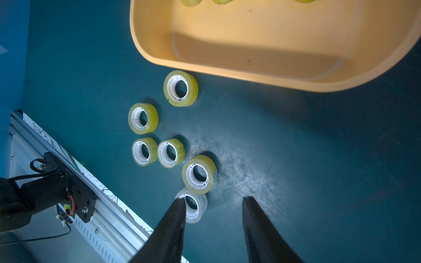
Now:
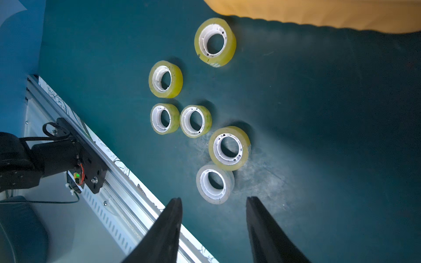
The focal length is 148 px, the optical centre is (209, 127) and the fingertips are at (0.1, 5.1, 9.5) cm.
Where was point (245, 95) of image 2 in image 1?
[208, 129]
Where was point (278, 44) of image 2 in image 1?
[229, 88]
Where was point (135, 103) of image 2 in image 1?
[118, 137]
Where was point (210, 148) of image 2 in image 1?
[183, 176]
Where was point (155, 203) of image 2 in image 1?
[143, 226]
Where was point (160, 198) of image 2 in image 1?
[147, 221]
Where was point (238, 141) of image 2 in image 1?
[205, 169]
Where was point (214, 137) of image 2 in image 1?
[186, 167]
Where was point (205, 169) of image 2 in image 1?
[181, 194]
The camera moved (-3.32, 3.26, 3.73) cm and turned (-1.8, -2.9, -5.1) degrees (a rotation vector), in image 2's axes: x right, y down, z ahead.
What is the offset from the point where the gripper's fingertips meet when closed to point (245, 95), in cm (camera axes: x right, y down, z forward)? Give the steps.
Match in image 1: (208, 129)
Lens distortion: small, but non-square pixels can throw off triangulation
Depth ≈ 17.8 cm
Right of the camera ≈ 4.3 cm
Down from the camera ≈ -3.6 cm
From the fingertips = (right, down, depth) − fingertips = (4.3, -3.6, 17.8) − (0.1, 5.1, 9.5) = (4.2, -8.7, 8.3) cm
Would closing now pinch that exact spot? no
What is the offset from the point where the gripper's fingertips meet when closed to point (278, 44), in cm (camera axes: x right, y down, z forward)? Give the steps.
Match in image 1: (229, 88)
Lens distortion: small
Corrected for the turn = (229, 88) rotated by (1.8, 2.9, 5.1) degrees = (241, 85)
Shift in y = 85 − 44 = 41 px
Pixels from centre = 85 − 127 = -42 px
Depth = (focal length × move down − pixels from centre × move ahead) ÷ shift = (148 × 3.26 − (-42) × 3.73) ÷ 41 = (482.48 − (-156.66)) ÷ 41 = 639.14 ÷ 41 = 15.6 cm
Right of the camera ≈ 7.4 cm
Down from the camera ≈ -8.2 cm
From the fingertips = (right, down, depth) − fingertips = (7.4, -8.2, 15.6) − (0.1, 5.1, 9.5) = (7.3, -13.3, 6.1) cm
Would closing now pinch that exact spot? no
